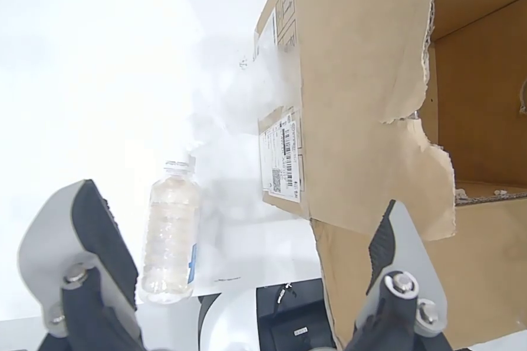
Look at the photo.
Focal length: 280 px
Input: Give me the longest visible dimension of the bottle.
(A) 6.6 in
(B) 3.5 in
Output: A
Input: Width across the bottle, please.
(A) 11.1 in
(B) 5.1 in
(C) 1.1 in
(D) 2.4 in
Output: D
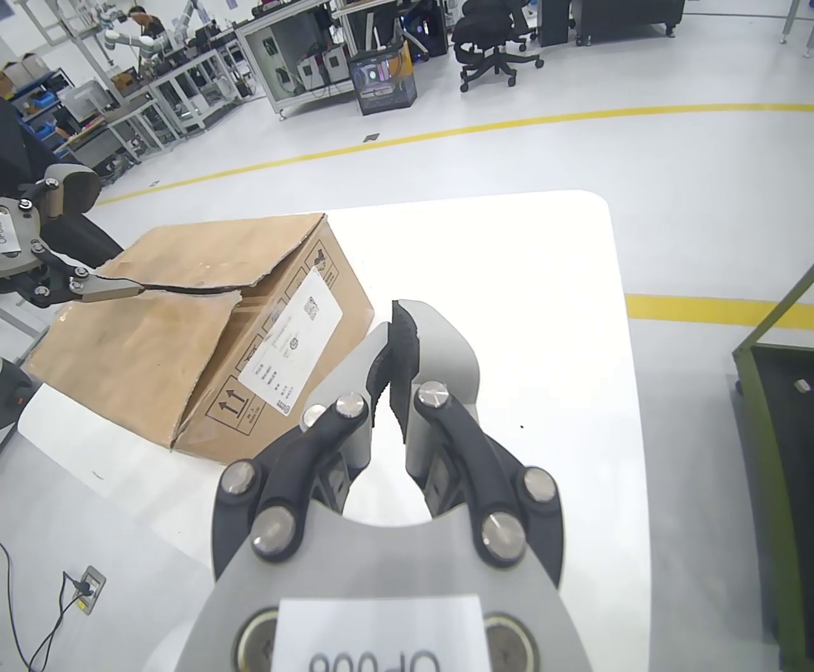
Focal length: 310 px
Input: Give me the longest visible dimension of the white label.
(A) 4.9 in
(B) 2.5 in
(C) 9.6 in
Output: A
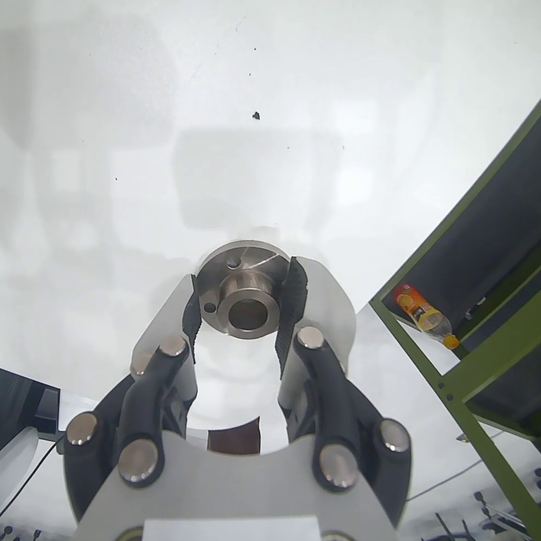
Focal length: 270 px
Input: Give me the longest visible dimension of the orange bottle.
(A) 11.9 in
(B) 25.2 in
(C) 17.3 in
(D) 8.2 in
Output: D
